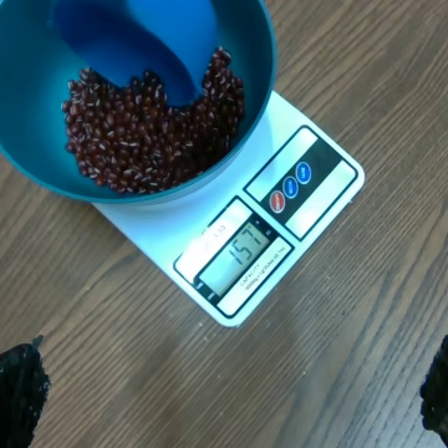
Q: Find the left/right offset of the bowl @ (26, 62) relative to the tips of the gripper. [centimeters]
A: 13.6 left
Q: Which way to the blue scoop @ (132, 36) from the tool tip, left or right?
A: left
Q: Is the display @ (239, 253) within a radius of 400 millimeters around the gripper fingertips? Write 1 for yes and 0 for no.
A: 1
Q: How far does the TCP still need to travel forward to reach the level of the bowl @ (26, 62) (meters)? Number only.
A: 0.202
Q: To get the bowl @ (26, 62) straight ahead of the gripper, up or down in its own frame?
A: up
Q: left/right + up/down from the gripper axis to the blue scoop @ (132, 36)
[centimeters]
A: 6.0 left; 6.8 up
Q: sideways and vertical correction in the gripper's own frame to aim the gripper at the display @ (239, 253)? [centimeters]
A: 0.2 left; 6.9 down
